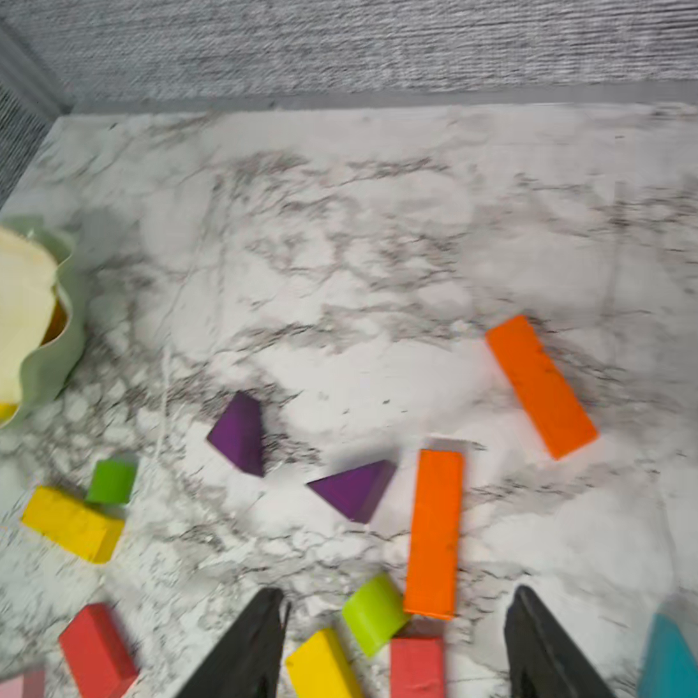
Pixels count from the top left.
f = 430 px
Input: Is the clustered orange bar at <435, 534> too wide for a parallel gripper with a 0.7 inches stroke?
Options: No | Yes
Output: Yes
Input: What should the robot do to move the lime stub at <374, 623> to where the clustered orange bar at <435, 534> is? Give the distances along the camera's left/right, up/down and forward/back.
Options: 1.4 inches left; 1.7 inches down; 0.4 inches forward | 1.4 inches right; 1.7 inches down; 0.4 inches forward | 1.4 inches right; 1.7 inches up; 0.4 inches forward | 1.4 inches left; 1.7 inches up; 0.4 inches forward
Output: 1.4 inches right; 1.7 inches up; 0.4 inches forward
